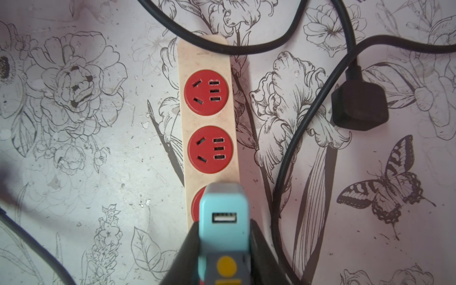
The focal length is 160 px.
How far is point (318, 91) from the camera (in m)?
0.165
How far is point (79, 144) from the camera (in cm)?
16.2
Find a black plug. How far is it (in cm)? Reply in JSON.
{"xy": [360, 104], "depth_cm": 12.7}
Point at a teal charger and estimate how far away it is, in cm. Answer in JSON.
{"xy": [224, 230], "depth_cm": 7.9}
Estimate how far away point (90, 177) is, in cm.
16.0
